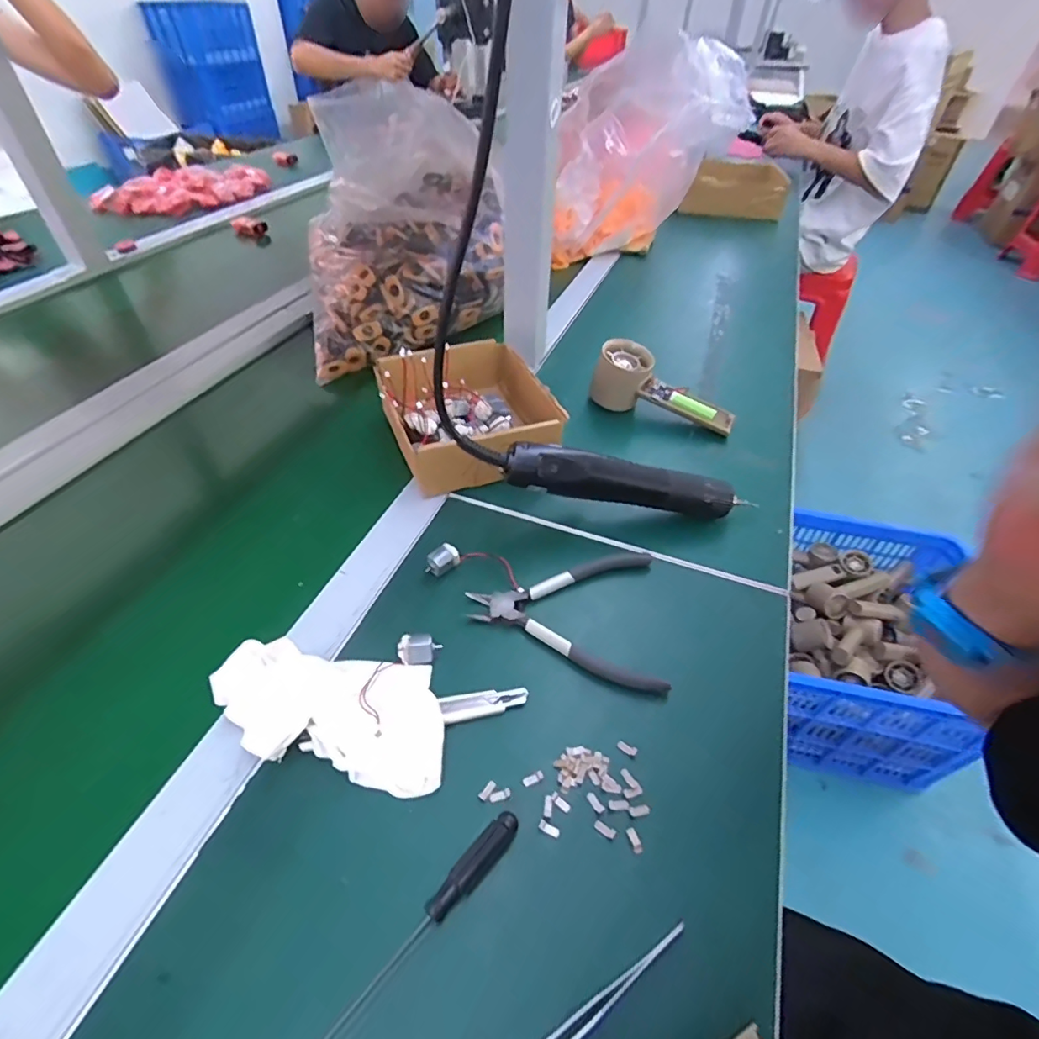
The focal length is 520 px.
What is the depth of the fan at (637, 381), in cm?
57.8
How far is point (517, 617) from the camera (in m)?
0.402
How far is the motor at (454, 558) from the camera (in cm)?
42.1
